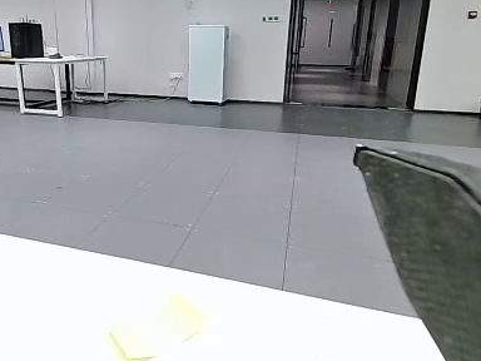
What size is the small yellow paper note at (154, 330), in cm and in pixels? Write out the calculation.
Real size ≈ 8.6 cm
Edges: (119, 349), (198, 308)
Apparent size = √((198 - 119)² + (349 - 308)²) = 89 px
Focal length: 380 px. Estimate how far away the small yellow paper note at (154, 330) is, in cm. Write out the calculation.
Depth = focal length · real size / apparent size = 380 · 8.6 / 89 = 36.7 cm
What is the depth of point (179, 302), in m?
0.396
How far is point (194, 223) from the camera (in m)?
1.819
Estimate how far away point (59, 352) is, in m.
0.344
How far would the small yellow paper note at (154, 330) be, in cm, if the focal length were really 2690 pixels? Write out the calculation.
Depth = focal length · real size / apparent size = 2690 · 8.6 / 89 = 259.9 cm
